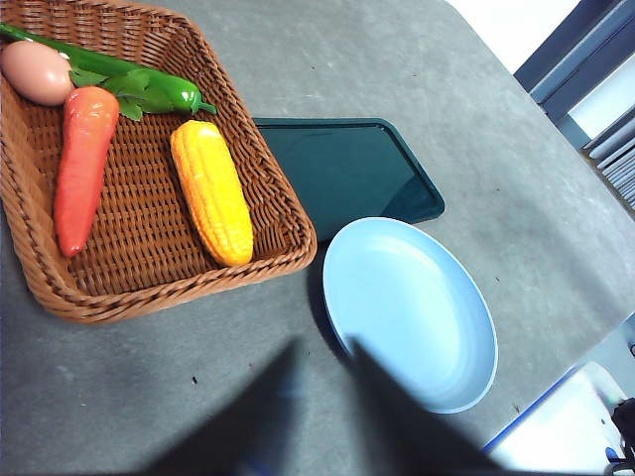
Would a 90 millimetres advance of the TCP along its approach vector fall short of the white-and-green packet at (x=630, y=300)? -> not in this picture
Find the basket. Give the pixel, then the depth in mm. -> (x=270, y=178), 383 millimetres
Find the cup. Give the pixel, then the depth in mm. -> not in the image
